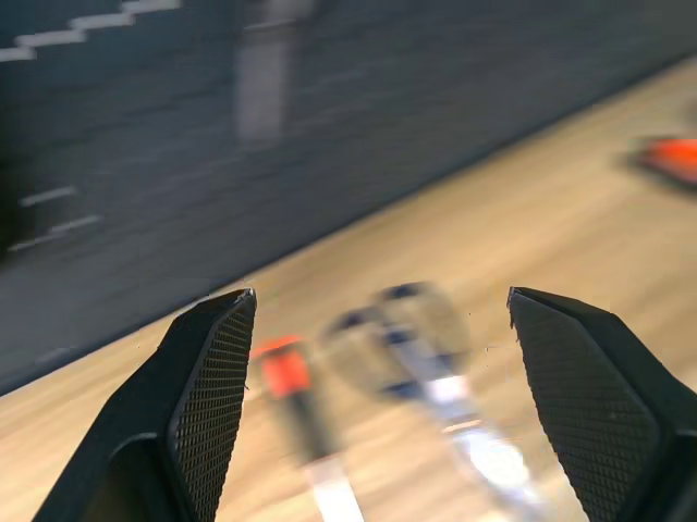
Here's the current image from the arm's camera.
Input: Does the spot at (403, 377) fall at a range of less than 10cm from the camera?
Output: no
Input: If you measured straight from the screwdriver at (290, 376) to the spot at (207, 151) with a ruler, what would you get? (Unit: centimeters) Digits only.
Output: 17.3
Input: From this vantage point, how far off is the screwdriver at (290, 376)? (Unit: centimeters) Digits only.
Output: 32.3
